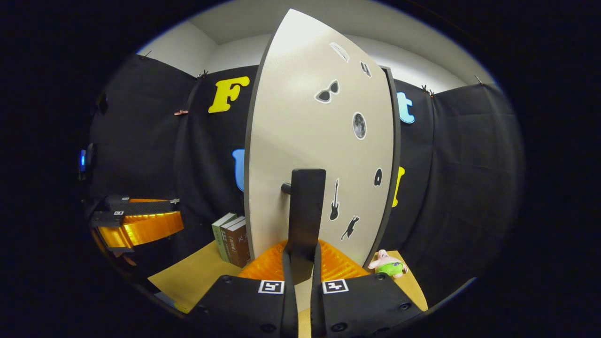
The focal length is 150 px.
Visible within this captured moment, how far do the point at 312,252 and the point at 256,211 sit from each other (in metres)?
0.07

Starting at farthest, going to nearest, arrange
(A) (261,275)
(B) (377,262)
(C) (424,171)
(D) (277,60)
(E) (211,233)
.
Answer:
(E) (211,233), (C) (424,171), (B) (377,262), (D) (277,60), (A) (261,275)

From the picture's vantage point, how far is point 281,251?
0.12m

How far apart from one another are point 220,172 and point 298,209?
0.79 m

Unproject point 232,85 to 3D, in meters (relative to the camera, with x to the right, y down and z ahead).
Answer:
(-0.428, -0.611, 0.723)

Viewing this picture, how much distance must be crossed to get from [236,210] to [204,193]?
0.821 feet

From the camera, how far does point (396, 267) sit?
1.070 feet

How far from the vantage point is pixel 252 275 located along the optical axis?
0.255 feet

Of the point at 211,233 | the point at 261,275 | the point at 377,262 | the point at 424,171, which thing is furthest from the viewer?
the point at 211,233

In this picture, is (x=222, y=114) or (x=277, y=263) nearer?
(x=277, y=263)

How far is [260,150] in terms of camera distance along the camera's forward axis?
0.12m

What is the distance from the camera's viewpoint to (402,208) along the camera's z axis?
25.14 inches

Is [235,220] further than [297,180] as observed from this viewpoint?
Yes

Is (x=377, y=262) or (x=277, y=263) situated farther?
(x=377, y=262)

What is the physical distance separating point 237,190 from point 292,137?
725 mm

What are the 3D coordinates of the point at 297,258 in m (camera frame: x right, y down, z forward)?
(-0.003, 0.087, 0.115)

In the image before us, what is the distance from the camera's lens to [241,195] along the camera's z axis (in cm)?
75.8

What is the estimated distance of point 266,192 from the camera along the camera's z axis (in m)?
0.12

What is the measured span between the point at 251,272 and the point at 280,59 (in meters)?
0.22

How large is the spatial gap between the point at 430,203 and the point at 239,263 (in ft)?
3.15

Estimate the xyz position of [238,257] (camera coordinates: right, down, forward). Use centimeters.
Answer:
(-24.5, 37.5, 46.5)

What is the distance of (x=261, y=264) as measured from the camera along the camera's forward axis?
0.311 ft

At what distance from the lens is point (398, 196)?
0.64 m
